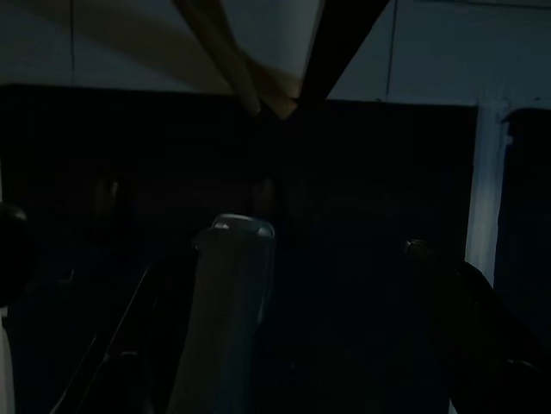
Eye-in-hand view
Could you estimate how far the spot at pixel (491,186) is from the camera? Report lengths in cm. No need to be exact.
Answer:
roughly 65 centimeters
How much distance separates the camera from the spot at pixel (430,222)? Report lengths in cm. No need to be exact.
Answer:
roughly 65 centimeters
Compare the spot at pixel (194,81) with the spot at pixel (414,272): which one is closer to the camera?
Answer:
the spot at pixel (414,272)
